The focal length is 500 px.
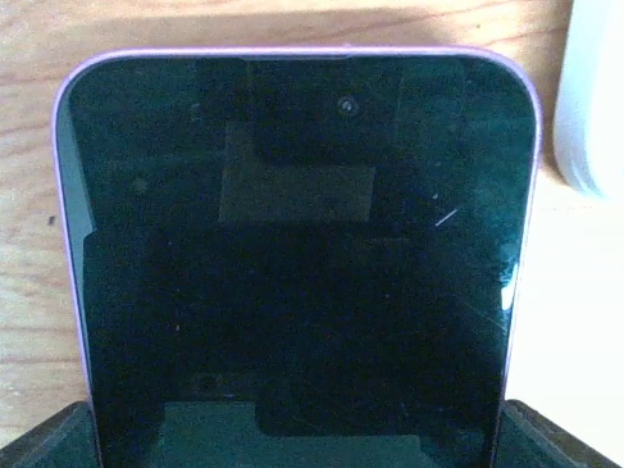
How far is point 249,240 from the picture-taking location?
0.251 ft

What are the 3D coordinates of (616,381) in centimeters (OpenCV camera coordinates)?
(6.3, 3.1, 10.5)

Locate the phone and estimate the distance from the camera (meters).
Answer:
(292, 259), 0.078 meters

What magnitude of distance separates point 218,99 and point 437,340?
2.01 inches

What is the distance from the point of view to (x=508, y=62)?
73 mm

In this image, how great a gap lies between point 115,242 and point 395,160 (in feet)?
0.144

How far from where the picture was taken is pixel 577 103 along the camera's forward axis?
0.083 meters

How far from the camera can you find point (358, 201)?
2.99 inches

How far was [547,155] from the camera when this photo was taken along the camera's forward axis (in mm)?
91

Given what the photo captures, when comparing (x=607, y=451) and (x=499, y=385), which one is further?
(x=607, y=451)

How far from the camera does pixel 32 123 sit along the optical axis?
0.079 meters

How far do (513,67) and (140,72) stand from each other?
53 mm

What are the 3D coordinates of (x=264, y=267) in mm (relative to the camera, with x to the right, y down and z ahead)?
(-7, 5, 78)

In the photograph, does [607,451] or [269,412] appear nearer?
[269,412]

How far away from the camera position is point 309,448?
85 mm

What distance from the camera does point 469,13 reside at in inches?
3.30
